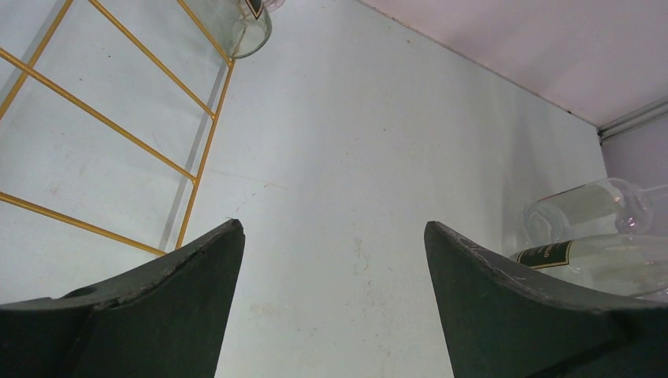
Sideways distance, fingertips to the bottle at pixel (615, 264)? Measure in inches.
13.1 in right
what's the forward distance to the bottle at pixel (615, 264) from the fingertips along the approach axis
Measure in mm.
approx. 101 mm
